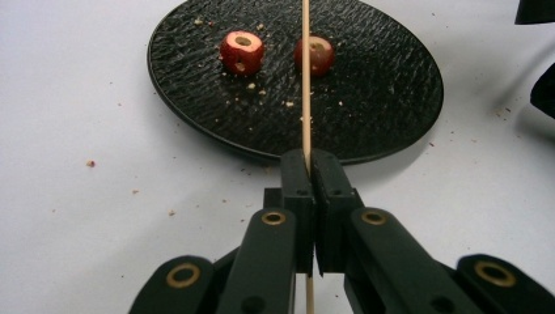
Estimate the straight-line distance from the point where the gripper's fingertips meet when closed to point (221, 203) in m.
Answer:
0.06

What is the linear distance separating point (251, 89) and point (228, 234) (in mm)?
99

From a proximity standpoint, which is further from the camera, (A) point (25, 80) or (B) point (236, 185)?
(A) point (25, 80)

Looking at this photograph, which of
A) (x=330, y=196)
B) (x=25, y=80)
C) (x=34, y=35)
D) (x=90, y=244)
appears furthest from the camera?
(x=34, y=35)

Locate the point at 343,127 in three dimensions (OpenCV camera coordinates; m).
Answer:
(0.040, -0.018, 0.175)

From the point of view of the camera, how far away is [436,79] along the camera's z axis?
0.667 feet

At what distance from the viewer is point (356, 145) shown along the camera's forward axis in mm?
160

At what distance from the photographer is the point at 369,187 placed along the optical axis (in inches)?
6.57

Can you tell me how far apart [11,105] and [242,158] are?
14.9cm

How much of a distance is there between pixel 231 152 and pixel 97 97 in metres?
0.10

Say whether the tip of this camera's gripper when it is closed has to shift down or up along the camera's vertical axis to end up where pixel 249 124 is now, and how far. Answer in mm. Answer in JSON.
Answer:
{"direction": "up", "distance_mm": 26}

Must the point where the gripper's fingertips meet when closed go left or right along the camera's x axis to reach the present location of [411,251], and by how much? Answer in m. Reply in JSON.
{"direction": "right", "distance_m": 0.017}

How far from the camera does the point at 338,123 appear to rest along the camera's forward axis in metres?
0.18

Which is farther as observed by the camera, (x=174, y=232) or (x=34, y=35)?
(x=34, y=35)

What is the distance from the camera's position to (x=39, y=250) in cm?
12.7

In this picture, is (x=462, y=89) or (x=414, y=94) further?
(x=462, y=89)

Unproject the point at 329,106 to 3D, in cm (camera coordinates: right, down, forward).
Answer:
(3.4, -3.4, 19.0)

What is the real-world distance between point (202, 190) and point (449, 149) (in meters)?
0.17

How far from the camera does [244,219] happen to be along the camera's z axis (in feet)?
0.48

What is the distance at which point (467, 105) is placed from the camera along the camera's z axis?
0.23m

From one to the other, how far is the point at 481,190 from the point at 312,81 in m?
0.13

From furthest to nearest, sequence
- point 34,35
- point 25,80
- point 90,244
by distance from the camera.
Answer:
point 34,35 → point 25,80 → point 90,244

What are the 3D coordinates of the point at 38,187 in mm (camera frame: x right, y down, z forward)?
(-123, 16, 145)

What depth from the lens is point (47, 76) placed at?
0.19 meters

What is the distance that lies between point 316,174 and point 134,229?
10.0cm

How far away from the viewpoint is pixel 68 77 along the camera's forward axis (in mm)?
195

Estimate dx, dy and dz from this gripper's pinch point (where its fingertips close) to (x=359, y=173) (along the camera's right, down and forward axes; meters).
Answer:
(0.040, 0.002, 0.059)
